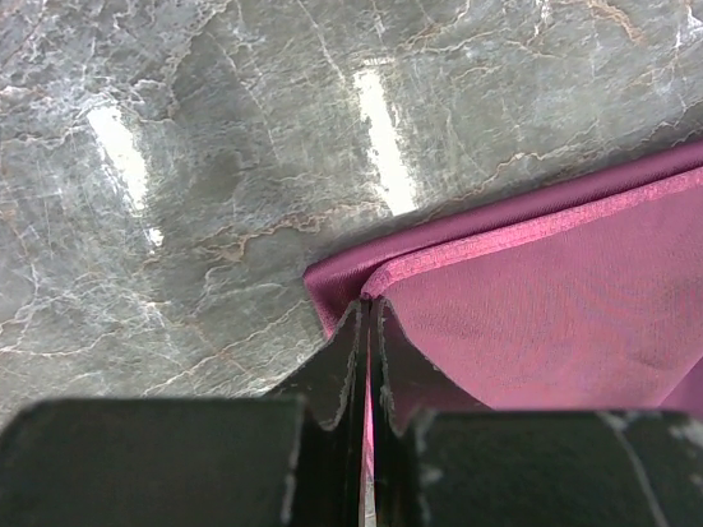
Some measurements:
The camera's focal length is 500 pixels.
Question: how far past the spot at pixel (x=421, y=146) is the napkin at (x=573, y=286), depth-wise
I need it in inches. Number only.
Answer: 1.1

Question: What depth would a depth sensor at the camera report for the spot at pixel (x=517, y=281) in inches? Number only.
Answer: 6.5

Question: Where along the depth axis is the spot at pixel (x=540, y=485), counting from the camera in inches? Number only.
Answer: 1.2

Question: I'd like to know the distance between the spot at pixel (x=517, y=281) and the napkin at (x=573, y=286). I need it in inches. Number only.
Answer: 0.9

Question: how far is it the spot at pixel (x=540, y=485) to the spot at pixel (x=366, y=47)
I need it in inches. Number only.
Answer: 4.7

